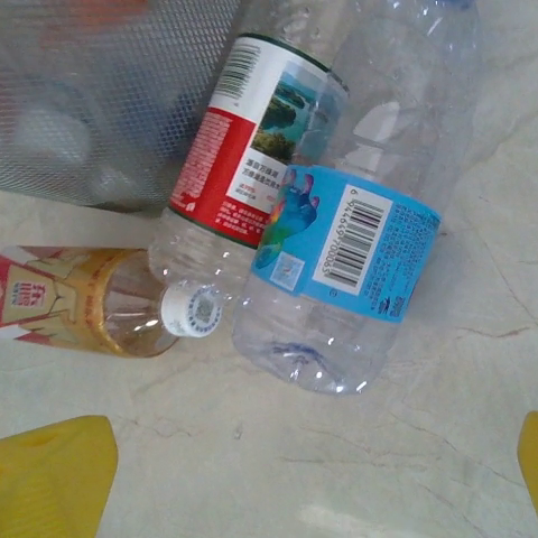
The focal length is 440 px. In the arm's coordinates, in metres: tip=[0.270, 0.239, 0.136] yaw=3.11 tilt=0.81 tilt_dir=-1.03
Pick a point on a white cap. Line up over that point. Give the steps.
White cap: pixel (192, 309)
Where the gripper would land: (450, 393)
Offset right in the image ≈ -0.117 m
Offset up in the image ≈ 0.041 m
Image right, in the arm's axes = (cos(yaw), sin(yaw)) = (cos(3.11), sin(3.11)) = (-1.000, 0.032)
Image up, in the arm's axes = (-sin(yaw), cos(yaw)) = (-0.032, -1.000)
Move = offset right × image right + offset up × image up = -0.117 × (-1.000, 0.032) + 0.041 × (-0.032, -1.000) = (0.116, -0.045) m
Target = tip + move = (0.270, 0.239) + (0.116, -0.045) = (0.386, 0.194) m
Distance to move = √(0.116² + (-0.045)²) = 0.124 m
Lined up already (within 0.02 m)? 0.124 ≥ 0.02, so no
